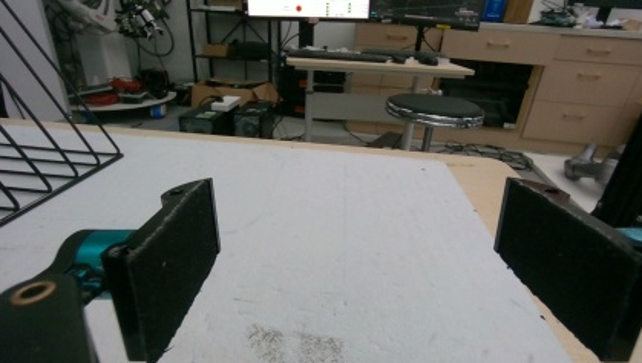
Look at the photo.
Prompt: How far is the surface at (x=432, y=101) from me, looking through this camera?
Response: 1132 mm

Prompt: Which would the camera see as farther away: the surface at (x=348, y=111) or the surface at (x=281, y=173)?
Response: The surface at (x=348, y=111)

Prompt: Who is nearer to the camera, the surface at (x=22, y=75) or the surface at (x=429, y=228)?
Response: The surface at (x=429, y=228)

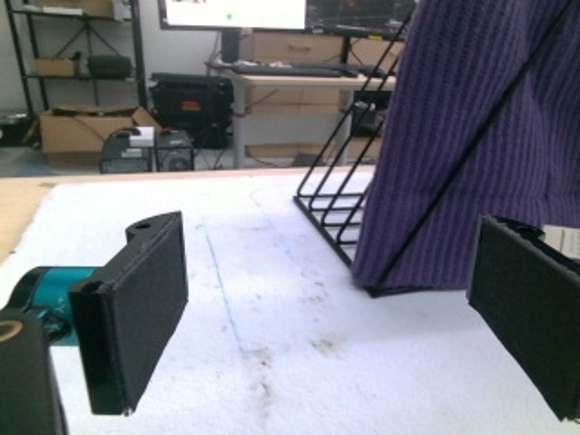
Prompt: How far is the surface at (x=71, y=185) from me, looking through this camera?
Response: 380 mm

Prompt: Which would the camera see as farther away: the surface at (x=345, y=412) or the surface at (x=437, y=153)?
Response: The surface at (x=437, y=153)

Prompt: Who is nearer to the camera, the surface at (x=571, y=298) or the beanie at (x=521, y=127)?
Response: The surface at (x=571, y=298)

